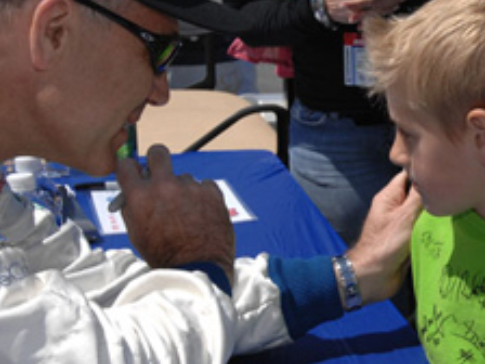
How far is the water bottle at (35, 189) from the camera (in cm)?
240.8
